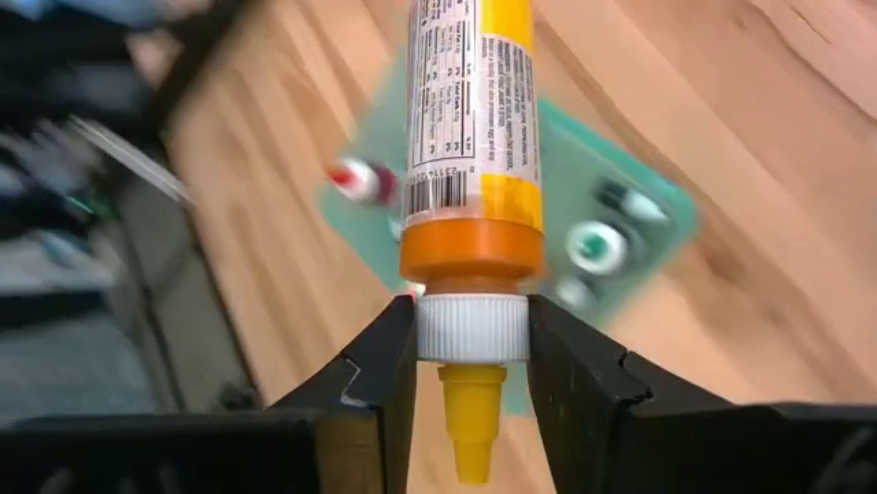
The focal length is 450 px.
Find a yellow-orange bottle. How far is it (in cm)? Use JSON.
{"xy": [473, 198], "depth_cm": 9.8}
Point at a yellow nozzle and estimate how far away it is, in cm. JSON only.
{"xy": [473, 382], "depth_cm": 9.6}
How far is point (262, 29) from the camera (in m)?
0.553
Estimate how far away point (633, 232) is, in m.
0.326
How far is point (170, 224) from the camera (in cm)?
66.0
